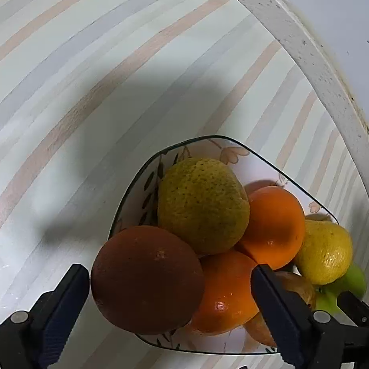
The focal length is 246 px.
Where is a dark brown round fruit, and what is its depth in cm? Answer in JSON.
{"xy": [147, 280], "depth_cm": 9.3}
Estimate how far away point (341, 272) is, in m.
0.179
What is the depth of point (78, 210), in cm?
15.5
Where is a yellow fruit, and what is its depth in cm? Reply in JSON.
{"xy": [325, 254], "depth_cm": 18.2}
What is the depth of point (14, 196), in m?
0.138
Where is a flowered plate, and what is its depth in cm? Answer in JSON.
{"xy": [209, 346], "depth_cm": 16.8}
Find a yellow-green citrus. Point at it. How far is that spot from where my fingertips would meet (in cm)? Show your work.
Where the fingertips would meet: at (168, 263), depth ≈ 13.1 cm
Yellow-green citrus: at (202, 203), depth ≈ 12.0 cm
Forward = object depth − fingertip depth = 12.0 − 13.1 = -1.1 cm
Right of the fingertips ≈ 1.7 cm
Down from the fingertips ≈ -3.3 cm
Total distance = √(forward² + right² + down²) = √((-1.1)² + 1.7² + (-3.3)²) = 3.9 cm
